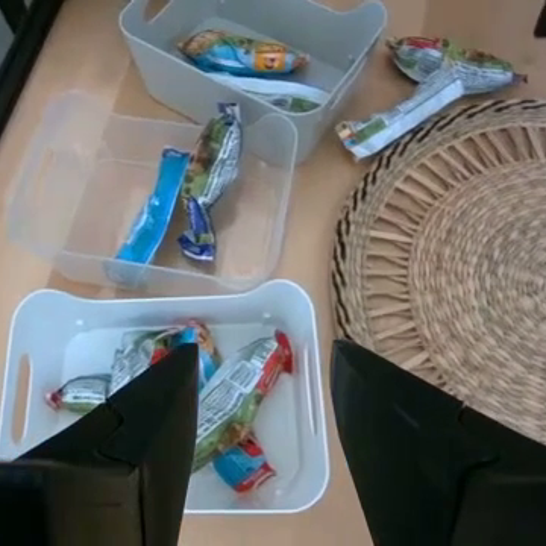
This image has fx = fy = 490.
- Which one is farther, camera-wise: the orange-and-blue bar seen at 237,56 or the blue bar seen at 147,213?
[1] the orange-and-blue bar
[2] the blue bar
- 1
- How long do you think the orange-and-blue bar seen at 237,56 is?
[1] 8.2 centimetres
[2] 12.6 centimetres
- 2
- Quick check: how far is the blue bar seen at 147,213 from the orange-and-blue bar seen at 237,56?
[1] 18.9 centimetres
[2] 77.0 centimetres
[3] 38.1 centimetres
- 1
